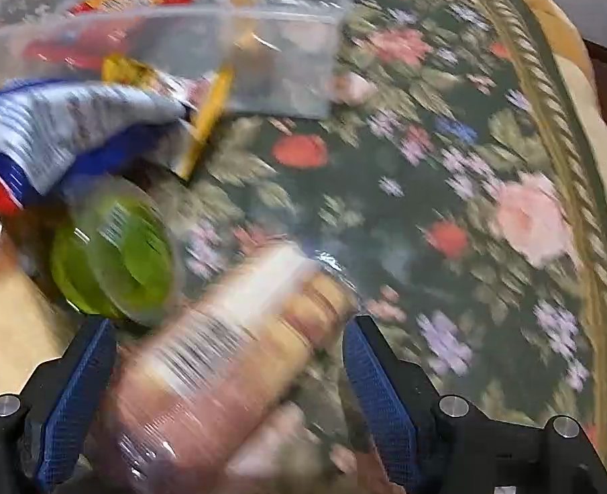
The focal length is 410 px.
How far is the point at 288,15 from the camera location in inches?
6.90

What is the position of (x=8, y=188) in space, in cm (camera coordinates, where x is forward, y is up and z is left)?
(11.5, 1.9, 10.0)

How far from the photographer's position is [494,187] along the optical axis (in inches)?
8.13

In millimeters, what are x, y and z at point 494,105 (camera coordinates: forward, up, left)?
(244, 90, -131)

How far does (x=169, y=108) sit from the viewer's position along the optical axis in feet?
0.566

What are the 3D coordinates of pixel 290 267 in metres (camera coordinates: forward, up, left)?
(0.150, -0.007, 0.005)

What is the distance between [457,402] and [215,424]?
0.068 m

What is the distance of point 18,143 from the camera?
115 mm

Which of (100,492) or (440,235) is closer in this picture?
(100,492)

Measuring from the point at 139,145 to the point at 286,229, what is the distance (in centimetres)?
7.8

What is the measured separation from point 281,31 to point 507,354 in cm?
18.1

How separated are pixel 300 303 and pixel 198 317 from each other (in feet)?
0.116

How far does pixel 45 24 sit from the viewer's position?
0.573 feet

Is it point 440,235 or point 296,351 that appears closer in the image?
point 296,351

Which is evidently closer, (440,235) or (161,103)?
(161,103)

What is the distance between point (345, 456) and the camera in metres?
0.130

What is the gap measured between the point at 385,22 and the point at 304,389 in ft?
0.942

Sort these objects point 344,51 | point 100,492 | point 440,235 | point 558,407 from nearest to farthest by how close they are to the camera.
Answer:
point 100,492
point 558,407
point 440,235
point 344,51

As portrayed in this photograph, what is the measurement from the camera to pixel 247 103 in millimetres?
228

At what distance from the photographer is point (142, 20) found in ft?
0.581

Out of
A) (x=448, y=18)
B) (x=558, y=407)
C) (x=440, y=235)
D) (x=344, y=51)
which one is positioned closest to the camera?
(x=558, y=407)

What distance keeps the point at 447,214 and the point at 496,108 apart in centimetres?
10.4

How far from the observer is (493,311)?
173 mm
